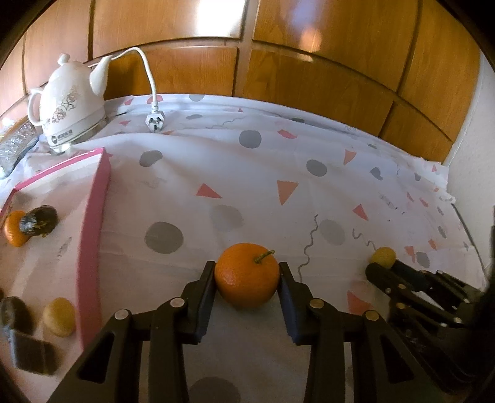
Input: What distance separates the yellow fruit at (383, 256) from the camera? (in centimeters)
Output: ~14.0 centimeters
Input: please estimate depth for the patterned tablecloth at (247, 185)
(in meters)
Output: ~0.194 meters
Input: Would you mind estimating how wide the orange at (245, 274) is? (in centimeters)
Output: ~3.6 centimeters
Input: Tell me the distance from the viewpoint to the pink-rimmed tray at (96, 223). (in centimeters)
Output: ~12.3 centimeters
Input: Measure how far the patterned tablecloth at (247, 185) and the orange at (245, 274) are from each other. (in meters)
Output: ~0.117 meters
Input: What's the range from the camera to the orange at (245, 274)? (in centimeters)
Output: ~9.4 centimeters
